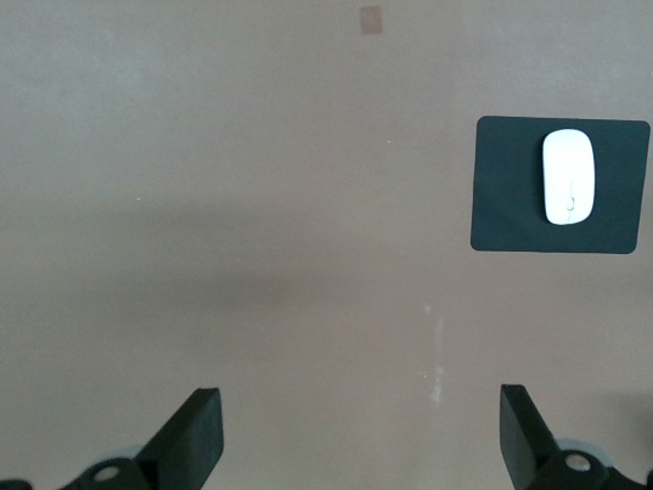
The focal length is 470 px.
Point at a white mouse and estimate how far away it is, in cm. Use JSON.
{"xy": [568, 157], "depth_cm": 54.3}
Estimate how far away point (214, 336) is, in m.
0.60
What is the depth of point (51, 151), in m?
0.55
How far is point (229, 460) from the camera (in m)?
0.63
